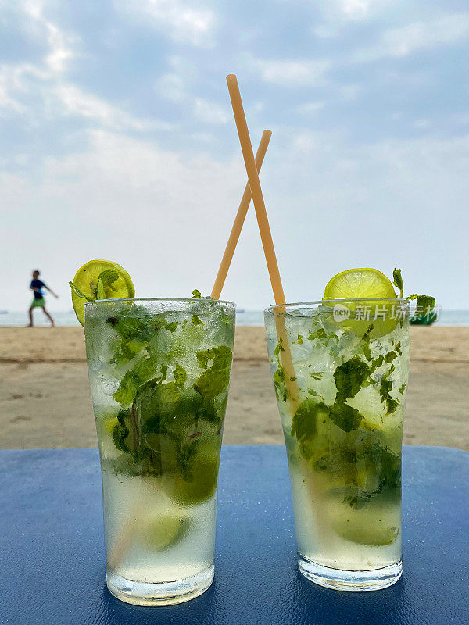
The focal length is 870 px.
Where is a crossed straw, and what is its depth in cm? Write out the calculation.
Pixel: (263, 228)
Opposite edges: (232, 73), (293, 413)
Size in pixels = sqrt((293 - 232)^2 + (413 - 73)^2) = 345 px
True size ≈ 18.4 cm
Depth = focal length * true size / size in pixels = 870 * 18.4 / 345 = 46.4 cm
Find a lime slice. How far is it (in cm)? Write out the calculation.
Pixel: (359, 285)
Opposite edges: (326, 286), (392, 283)
Size in pixels = sqrt((392 - 326)^2 + (286 - 283)^2) = 66 px
True size ≈ 3.5 cm
Depth = focal length * true size / size in pixels = 870 * 3.5 / 66 = 46.1 cm
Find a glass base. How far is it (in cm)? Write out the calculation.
Pixel: (159, 589)
Opposite edges: (109, 591), (209, 586)
Size in pixels = sqrt((209 - 109)^2 + (591 - 586)^2) = 100 px
True size ≈ 4.9 cm
Depth = focal length * true size / size in pixels = 870 * 4.9 / 100 = 42.6 cm
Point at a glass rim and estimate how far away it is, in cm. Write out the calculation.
Pixel: (162, 299)
Opposite edges: (86, 302), (234, 302)
Size in pixels = 234 - 86 = 148 px
True size ≈ 7.3 cm
Depth = focal length * true size / size in pixels = 870 * 7.3 / 148 = 42.9 cm
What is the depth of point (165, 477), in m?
0.430
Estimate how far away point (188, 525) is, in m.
0.434
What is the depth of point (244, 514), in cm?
50.6
